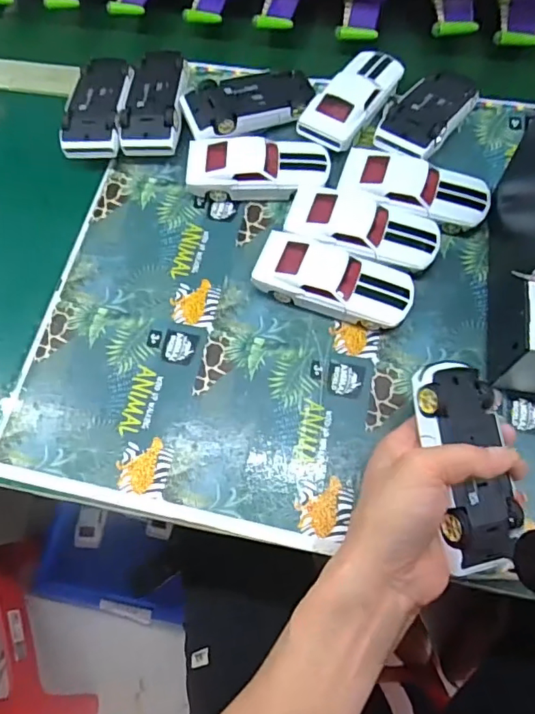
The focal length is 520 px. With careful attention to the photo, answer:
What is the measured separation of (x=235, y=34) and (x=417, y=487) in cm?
56.7

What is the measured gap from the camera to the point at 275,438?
15.83 inches

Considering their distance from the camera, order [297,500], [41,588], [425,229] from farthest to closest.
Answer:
1. [41,588]
2. [425,229]
3. [297,500]

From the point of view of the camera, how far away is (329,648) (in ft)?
0.96

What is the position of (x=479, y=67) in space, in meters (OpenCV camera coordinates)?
(0.241, -0.330, 0.587)

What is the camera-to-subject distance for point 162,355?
433 mm

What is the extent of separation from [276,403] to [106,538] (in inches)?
31.66

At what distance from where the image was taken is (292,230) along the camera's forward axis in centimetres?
43.9

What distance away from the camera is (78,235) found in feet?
1.58

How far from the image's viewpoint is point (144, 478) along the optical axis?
39.5 centimetres

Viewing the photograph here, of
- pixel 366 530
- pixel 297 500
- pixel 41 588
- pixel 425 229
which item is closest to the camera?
pixel 366 530

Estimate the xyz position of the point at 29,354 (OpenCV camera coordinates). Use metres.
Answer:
(-0.202, -0.002, 0.438)

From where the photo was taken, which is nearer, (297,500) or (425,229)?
(297,500)

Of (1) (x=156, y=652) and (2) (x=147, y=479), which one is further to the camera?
(1) (x=156, y=652)

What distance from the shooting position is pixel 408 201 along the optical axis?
1.472 feet

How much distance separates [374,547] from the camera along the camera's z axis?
11.48 inches

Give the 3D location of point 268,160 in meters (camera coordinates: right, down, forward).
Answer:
(0.001, -0.179, 0.470)

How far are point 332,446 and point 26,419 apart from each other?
246mm

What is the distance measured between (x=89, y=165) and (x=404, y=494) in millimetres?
426

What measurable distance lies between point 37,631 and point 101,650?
124 mm

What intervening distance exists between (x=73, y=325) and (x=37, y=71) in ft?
1.10

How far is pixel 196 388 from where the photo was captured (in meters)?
0.42

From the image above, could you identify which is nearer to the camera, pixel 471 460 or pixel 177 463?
pixel 471 460
